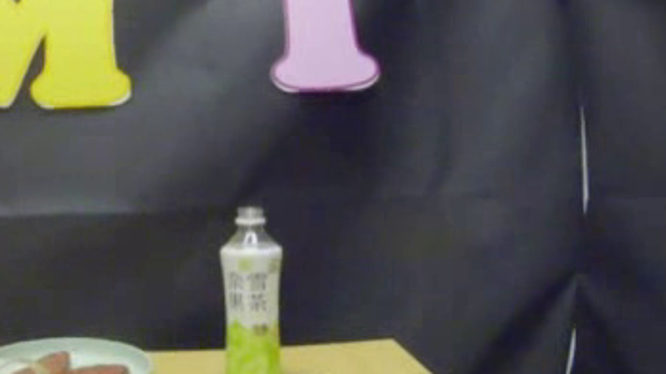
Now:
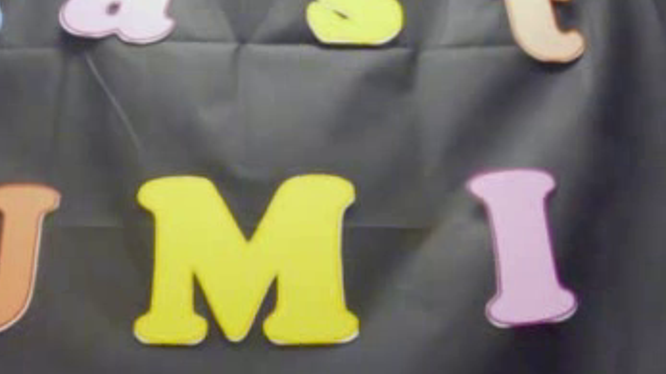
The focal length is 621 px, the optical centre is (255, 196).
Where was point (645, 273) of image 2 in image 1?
[472, 56]
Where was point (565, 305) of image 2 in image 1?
[365, 73]
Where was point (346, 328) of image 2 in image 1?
[117, 90]
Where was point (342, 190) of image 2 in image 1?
out of view
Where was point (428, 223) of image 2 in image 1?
out of view
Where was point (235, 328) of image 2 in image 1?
[2, 94]
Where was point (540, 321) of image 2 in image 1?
[334, 88]
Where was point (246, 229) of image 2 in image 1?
out of view
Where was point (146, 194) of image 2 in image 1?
out of view
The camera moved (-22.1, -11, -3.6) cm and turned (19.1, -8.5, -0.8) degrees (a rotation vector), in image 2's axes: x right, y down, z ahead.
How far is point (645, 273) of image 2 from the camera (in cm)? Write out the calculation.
Same point in image 1: (472, 56)
Lens distortion: too large to triangulate
Depth by eye ≈ 95.7 cm
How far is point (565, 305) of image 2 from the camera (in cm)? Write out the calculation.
Same point in image 1: (365, 73)
Lens distortion: too large to triangulate
Depth by eye ≈ 95.2 cm
